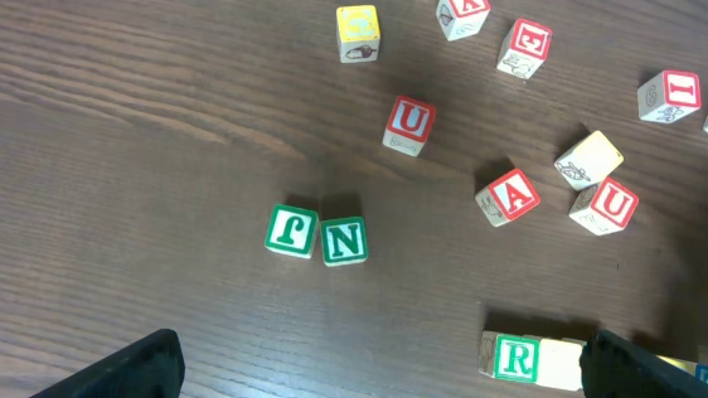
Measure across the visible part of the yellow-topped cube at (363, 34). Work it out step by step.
True size ~ 3.2 cm
Edges: (336, 34), (379, 34)
Size in the image = 379 - 336 = 43 px
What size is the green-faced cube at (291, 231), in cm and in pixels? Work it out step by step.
True size ~ 3.1 cm
Edges: (287, 253), (297, 208)
Size in the image = sqrt((297 - 287)**2 + (253 - 208)**2) = 46 px
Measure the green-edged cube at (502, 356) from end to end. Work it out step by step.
True size ~ 3.8 cm
Edges: (481, 353), (538, 362)
Size in the image = sqrt((538 - 481)**2 + (362 - 353)**2) = 58 px
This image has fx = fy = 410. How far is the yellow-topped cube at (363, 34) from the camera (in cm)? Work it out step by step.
Distance = focal length * true size / size in the image = 410 * 3.2 / 43 = 30.5 cm
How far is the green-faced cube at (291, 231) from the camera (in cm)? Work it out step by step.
Distance = focal length * true size / size in the image = 410 * 3.1 / 46 = 27.6 cm
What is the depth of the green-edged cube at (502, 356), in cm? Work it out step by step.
Distance = focal length * true size / size in the image = 410 * 3.8 / 58 = 26.9 cm
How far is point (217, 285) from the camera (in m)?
0.29
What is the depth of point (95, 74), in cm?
31.3
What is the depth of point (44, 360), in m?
0.27
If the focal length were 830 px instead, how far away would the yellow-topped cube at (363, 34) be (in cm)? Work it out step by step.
Distance = focal length * true size / size in the image = 830 * 3.2 / 43 = 61.8 cm
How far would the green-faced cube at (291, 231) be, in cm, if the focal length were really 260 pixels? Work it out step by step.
Distance = focal length * true size / size in the image = 260 * 3.1 / 46 = 17.5 cm
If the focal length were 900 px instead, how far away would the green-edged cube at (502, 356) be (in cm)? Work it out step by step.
Distance = focal length * true size / size in the image = 900 * 3.8 / 58 = 59.0 cm
